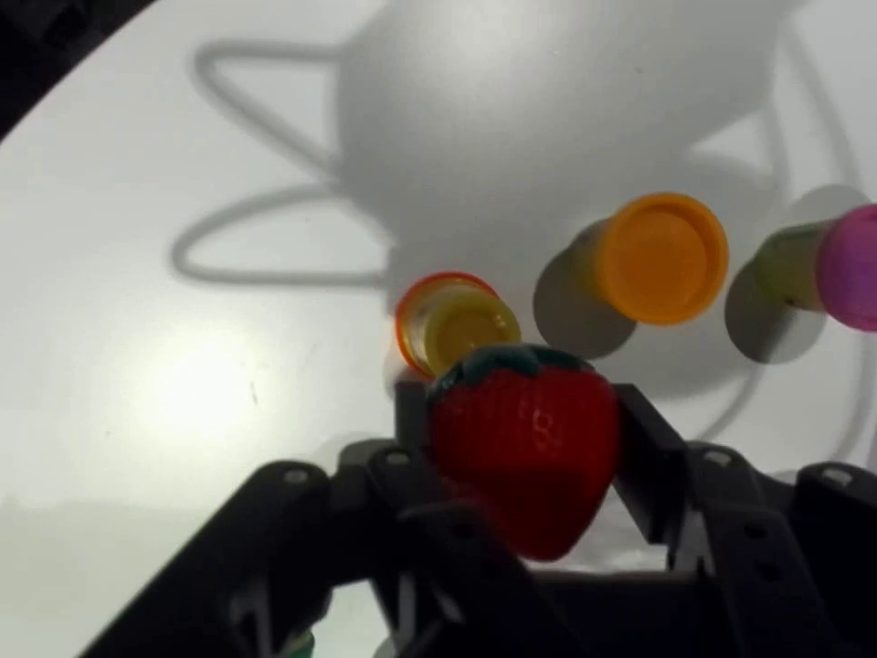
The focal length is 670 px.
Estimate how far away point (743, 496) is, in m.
0.11
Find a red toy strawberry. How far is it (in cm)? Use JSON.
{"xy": [526, 448], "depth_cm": 14.0}
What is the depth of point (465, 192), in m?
0.30
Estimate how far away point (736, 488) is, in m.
0.11
